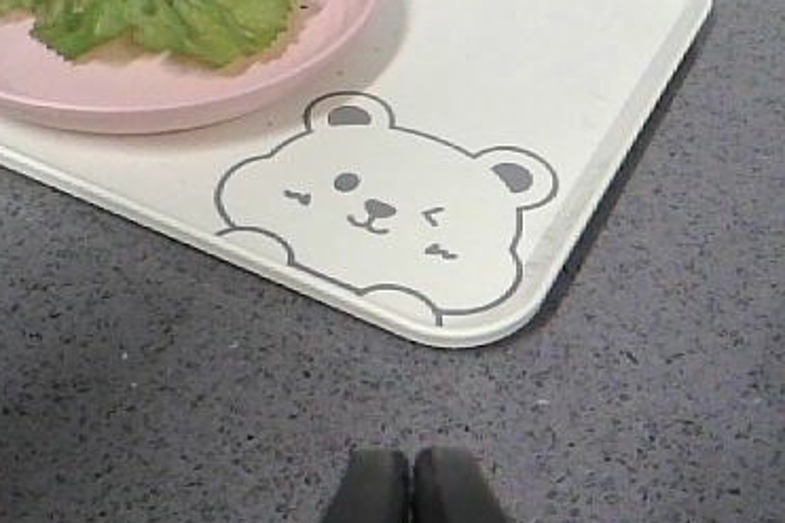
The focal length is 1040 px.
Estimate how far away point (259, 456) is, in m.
0.305
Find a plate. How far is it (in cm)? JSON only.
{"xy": [125, 87], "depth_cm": 41.2}
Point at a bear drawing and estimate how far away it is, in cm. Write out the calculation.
Pixel: (407, 219)
Endpoints: (267, 153), (516, 253)
Size in the image = √((516 - 267)² + (253 - 153)²) = 268 px
Actual size ≈ 10.3 cm
Distance from the camera = focal length × actual size / size in the image = 1040 × 10.3 / 268 = 40.0 cm
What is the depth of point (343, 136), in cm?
41.0
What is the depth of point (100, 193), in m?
0.364
